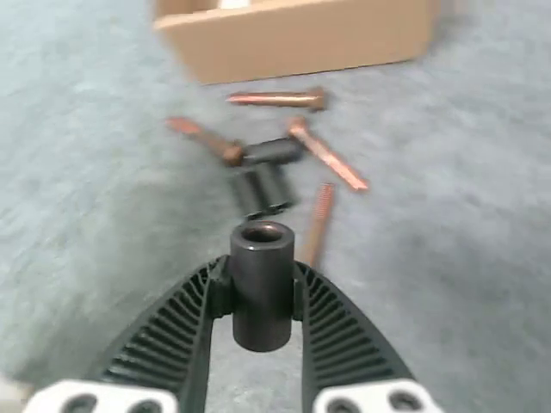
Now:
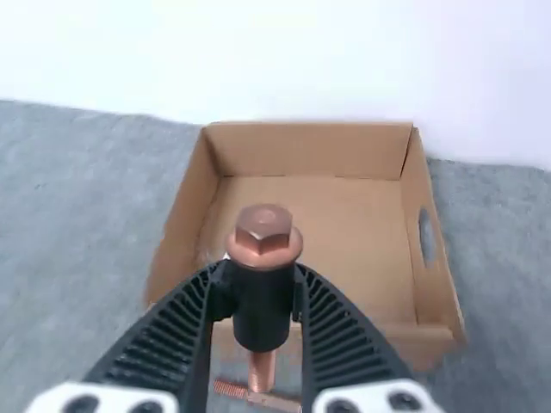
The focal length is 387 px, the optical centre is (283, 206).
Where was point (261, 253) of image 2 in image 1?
moved
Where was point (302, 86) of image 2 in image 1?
out of view
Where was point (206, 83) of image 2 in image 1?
out of view
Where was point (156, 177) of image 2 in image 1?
out of view
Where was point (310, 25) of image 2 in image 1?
out of view
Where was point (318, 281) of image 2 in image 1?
on the gripper
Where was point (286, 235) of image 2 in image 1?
moved
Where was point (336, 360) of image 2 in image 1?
on the gripper
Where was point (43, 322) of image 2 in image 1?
[81, 83]
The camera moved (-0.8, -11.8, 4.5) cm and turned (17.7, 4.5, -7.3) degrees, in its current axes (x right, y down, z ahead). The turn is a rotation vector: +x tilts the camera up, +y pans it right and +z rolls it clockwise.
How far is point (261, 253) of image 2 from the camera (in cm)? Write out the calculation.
Match in image 1: it moved, so can't triangulate
Depth by eye ~ 10.8 cm
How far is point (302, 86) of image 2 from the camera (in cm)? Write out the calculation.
Match in image 1: out of view, so can't triangulate
Depth by eye ~ 39.0 cm
